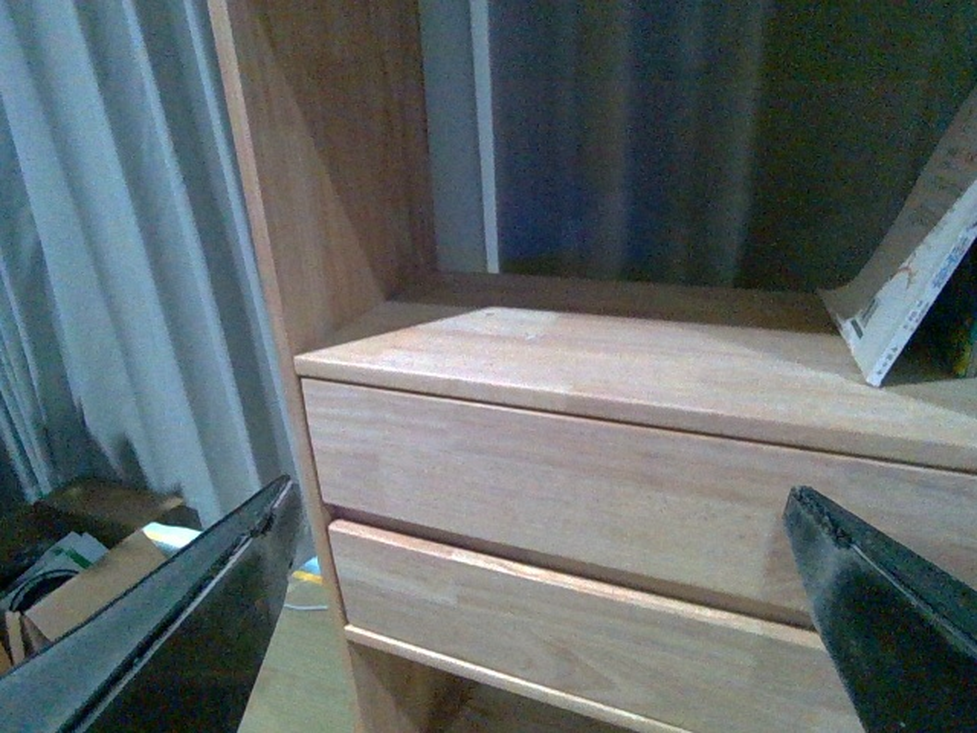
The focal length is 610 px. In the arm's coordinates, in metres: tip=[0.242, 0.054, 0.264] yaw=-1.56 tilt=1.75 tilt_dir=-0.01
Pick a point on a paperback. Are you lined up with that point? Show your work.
Paperback: pixel (916, 292)
Going straight down, the gripper lands: below the image
Gap right in the image ≈ 0.274 m
Gap up in the image ≈ 0.298 m
Image right, in the arm's axes = (cos(yaw), sin(yaw)) = (cos(-1.56), sin(-1.56)) = (0.011, -1.000)
Image up, in the arm's axes = (-sin(yaw), cos(yaw)) = (1.000, 0.011)
Move = gap right × image right + gap up × image up = 0.274 × (0.011, -1.000) + 0.298 × (1.000, 0.011) = (0.301, -0.271) m
Target = tip + move = (0.242, 0.054) + (0.301, -0.271) = (0.543, -0.217) m
Distance to move = √(0.301² + (-0.271)²) = 0.405 m
Lined up (within 0.02 m)? 0.405 ≥ 0.02, so no
